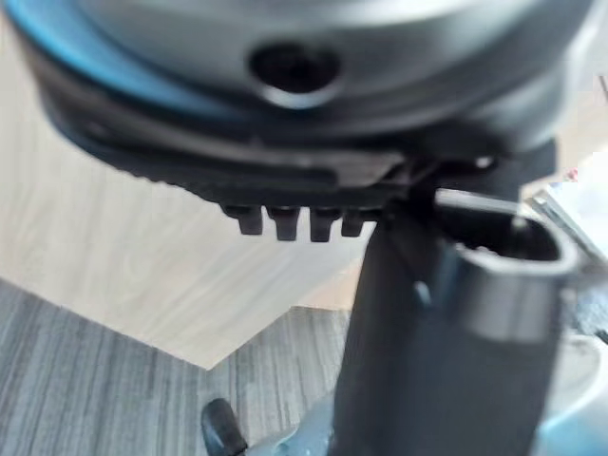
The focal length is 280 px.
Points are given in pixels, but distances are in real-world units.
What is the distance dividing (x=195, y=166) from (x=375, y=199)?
0.130 feet

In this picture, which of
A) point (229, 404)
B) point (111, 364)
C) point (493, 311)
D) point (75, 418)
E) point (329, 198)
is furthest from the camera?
point (229, 404)

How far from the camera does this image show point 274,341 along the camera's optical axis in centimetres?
80.1

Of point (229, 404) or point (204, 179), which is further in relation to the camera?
point (229, 404)

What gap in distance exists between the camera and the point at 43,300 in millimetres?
554

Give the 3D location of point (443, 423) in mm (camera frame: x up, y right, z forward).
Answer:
(-27, 19, 43)

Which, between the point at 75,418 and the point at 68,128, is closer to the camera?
the point at 68,128

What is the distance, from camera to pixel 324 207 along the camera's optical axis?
0.215ft

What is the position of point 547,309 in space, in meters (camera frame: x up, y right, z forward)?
(-0.007, 0.027, 0.034)

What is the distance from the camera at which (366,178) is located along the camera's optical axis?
54 mm

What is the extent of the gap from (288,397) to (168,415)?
28.4 centimetres

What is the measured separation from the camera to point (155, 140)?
0.197 ft

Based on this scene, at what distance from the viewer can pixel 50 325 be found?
1.774 ft

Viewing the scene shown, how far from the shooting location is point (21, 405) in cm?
45.8

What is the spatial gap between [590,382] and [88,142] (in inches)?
10.64

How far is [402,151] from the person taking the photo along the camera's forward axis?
0.166ft

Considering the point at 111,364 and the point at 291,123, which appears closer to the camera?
the point at 291,123

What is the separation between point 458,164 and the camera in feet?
0.191

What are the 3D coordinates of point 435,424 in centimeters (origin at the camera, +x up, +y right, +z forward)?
(-2.7, 1.8, 4.4)

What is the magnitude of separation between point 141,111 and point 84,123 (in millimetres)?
15

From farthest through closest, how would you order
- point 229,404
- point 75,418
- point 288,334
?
point 288,334
point 229,404
point 75,418

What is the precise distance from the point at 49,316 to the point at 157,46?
2.334 ft

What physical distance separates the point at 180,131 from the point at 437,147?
0.051 m
